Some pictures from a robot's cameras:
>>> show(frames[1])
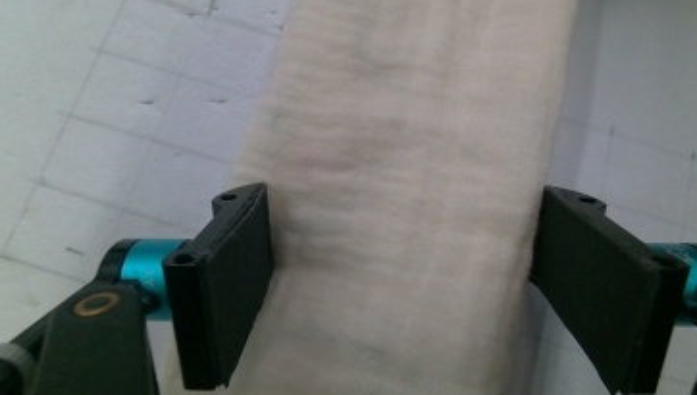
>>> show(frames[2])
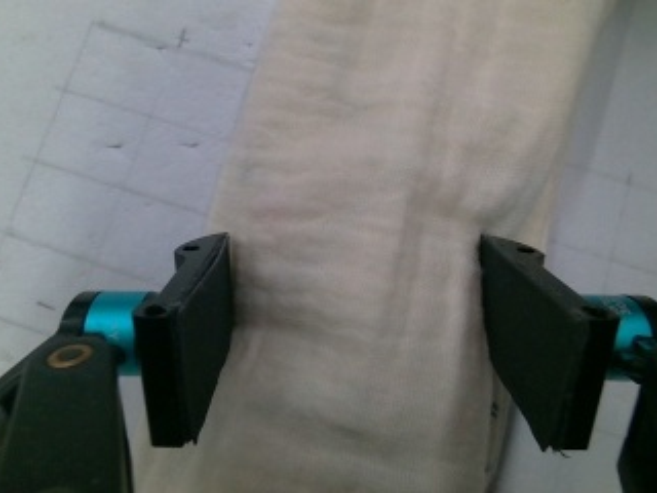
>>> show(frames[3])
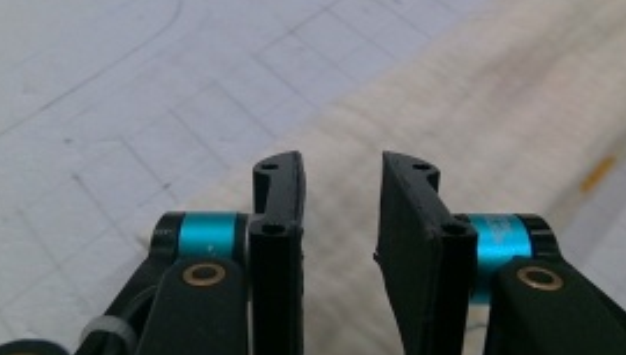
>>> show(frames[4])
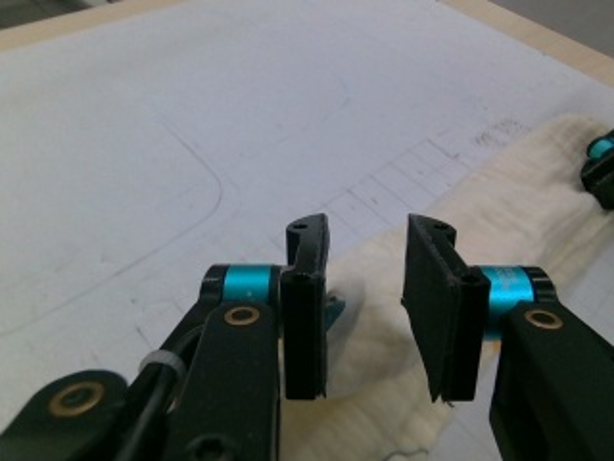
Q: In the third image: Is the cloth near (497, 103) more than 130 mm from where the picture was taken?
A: yes
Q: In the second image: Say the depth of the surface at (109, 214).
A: Depth: 109 mm.
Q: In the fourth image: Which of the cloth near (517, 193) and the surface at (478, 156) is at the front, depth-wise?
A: That would be the cloth near (517, 193).
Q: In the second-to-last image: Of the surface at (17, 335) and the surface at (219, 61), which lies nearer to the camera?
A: The surface at (17, 335), it seems.
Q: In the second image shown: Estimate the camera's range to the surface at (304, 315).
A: 87 mm, roughly.
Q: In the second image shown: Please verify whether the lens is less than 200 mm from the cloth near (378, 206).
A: yes
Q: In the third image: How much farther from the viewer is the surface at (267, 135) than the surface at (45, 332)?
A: The surface at (267, 135) sits 38 mm further back.
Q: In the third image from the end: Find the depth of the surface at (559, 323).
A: About 67 mm from the camera.
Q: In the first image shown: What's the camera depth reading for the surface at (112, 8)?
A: Somewhere near 120 mm.
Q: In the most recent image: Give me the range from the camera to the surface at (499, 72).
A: The depth is 354 mm.
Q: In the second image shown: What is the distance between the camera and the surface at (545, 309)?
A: About 70 mm.
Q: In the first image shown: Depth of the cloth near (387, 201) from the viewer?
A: 89 mm, roughly.
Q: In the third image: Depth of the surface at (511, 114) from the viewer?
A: 186 mm or so.
